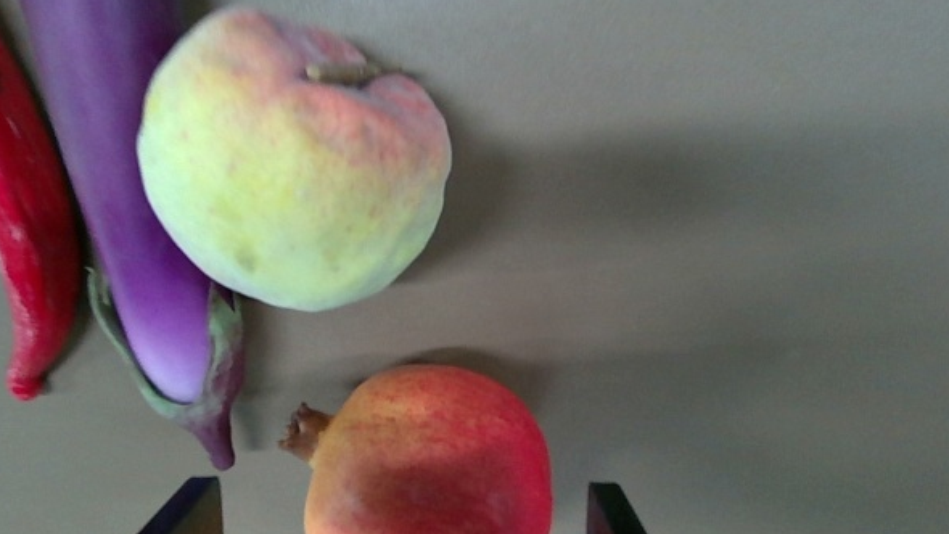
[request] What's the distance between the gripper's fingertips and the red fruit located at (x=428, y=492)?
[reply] 0.5 centimetres
